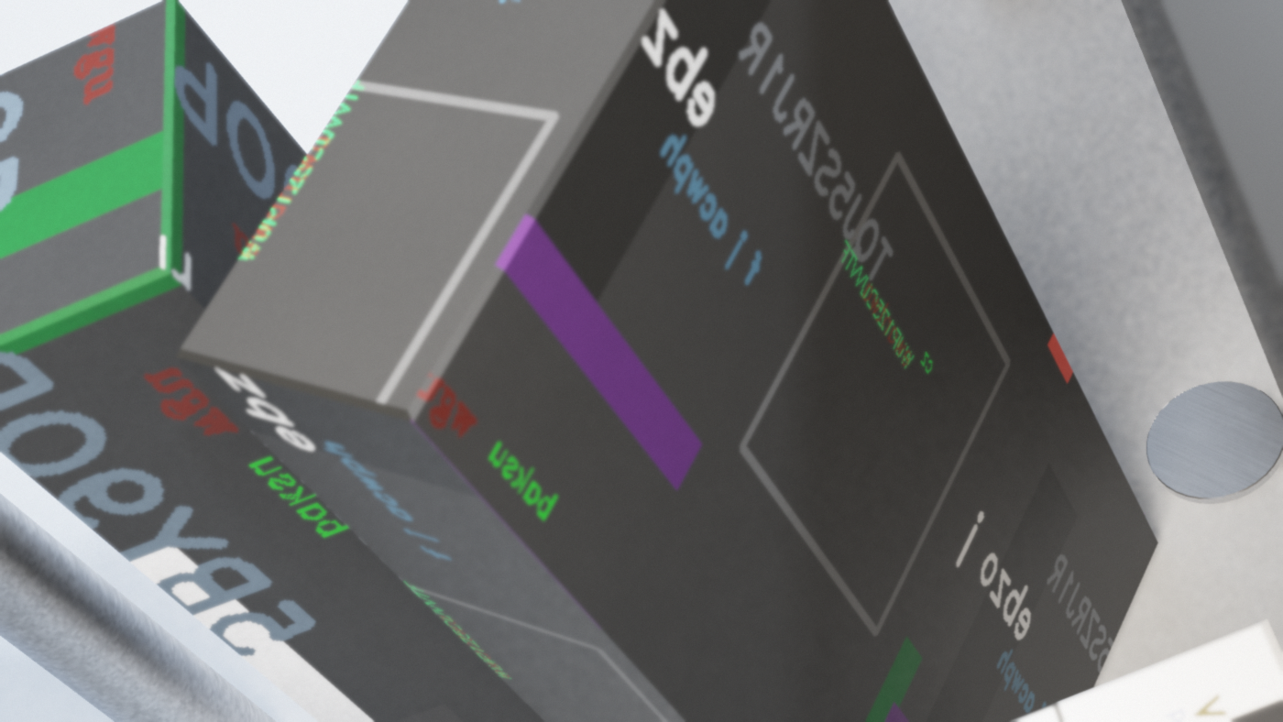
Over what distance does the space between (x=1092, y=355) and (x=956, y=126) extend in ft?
0.225

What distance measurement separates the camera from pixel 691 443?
0.897 ft

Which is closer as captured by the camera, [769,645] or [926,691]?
[769,645]

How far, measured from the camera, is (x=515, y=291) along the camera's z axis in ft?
0.794

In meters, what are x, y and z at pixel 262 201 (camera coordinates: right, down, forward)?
(-0.048, -0.020, 0.290)

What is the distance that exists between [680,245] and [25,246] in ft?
0.255

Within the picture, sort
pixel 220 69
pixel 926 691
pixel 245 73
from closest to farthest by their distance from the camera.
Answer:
1. pixel 220 69
2. pixel 926 691
3. pixel 245 73

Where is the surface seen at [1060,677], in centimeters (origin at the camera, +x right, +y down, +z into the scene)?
(6.8, 5.2, 37.1)

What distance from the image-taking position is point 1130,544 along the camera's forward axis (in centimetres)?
38.3

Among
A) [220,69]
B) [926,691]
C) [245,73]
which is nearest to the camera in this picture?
[220,69]

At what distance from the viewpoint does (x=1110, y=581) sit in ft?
1.244

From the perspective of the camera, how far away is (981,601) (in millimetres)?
343

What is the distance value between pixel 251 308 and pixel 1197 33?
125 millimetres

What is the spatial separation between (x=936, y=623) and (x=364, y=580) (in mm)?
85

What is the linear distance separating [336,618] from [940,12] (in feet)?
0.765

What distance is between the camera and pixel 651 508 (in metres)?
0.269

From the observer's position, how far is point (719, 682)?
0.947 ft

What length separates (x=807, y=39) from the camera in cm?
27.7

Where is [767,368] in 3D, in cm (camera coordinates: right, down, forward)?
(1.6, 0.1, 28.4)

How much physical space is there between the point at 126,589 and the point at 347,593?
199 mm

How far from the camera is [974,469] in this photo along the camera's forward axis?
333 mm

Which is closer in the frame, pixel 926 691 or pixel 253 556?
pixel 253 556

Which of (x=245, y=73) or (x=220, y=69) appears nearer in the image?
(x=220, y=69)
